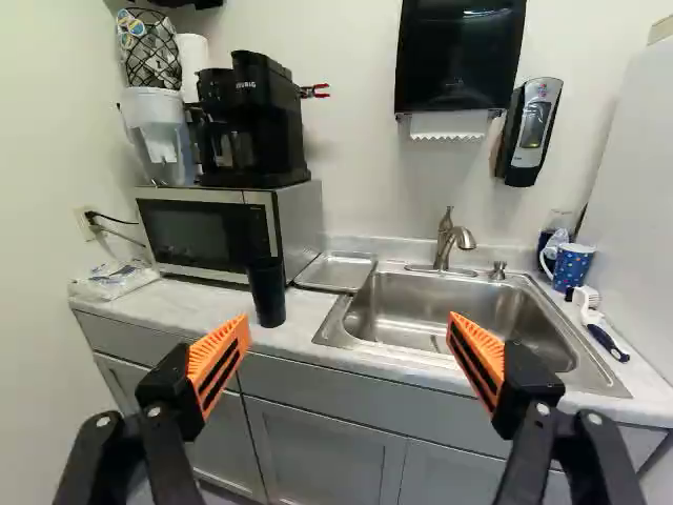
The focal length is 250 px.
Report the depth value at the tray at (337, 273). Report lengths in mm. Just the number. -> 942
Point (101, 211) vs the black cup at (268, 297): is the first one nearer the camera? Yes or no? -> no
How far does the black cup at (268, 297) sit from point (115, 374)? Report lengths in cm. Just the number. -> 72.8
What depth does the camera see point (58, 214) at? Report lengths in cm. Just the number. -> 72.8
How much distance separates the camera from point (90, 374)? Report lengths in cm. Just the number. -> 85.6
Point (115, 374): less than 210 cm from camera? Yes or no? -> yes
